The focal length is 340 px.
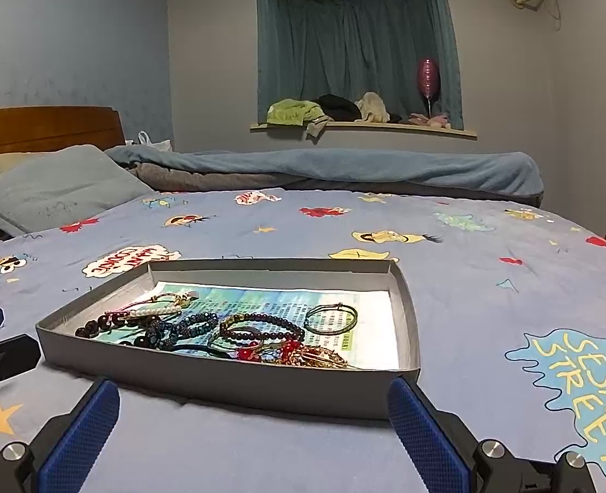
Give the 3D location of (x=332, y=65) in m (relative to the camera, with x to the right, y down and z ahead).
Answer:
(0.308, -1.599, 2.650)

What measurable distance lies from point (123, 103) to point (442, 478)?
2.322 metres

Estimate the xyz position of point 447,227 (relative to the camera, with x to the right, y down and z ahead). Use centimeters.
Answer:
(30.1, -4.6, 65.0)

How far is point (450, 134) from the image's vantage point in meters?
2.100

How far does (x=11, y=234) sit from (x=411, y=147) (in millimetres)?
2277

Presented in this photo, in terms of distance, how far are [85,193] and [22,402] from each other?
0.993m

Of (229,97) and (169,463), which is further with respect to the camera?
(229,97)

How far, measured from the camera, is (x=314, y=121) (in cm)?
222.3

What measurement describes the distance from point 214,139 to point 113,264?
7.084 feet

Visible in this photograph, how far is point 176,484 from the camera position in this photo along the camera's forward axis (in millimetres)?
120

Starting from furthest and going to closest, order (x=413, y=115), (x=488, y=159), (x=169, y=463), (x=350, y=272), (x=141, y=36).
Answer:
1. (x=413, y=115)
2. (x=141, y=36)
3. (x=488, y=159)
4. (x=350, y=272)
5. (x=169, y=463)

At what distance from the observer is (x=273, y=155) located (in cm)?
125.8

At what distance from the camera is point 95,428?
74mm

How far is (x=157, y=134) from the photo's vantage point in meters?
2.195

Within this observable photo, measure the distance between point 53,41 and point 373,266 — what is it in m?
1.948

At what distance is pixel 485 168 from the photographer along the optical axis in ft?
3.464

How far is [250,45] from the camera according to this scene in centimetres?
216.9

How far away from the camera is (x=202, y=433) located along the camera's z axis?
0.507ft

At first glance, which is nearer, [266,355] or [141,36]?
[266,355]

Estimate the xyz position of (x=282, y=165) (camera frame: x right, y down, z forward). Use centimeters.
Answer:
(-7.2, -30.2, 122.6)

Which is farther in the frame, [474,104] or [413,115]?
[413,115]

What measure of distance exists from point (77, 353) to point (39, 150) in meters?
1.478

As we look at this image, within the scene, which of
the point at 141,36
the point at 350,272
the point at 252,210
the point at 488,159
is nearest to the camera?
the point at 350,272
